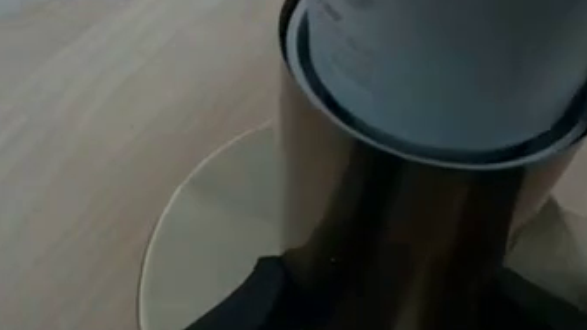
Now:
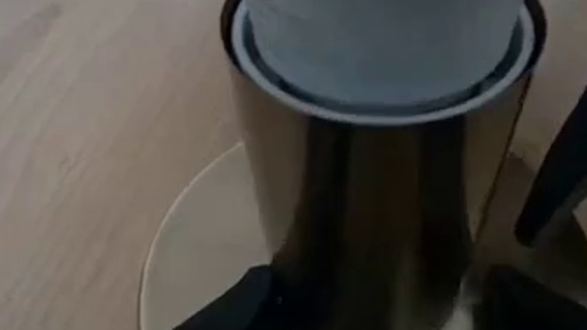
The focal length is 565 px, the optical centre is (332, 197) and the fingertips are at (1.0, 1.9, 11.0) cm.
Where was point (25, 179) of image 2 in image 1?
[92, 131]
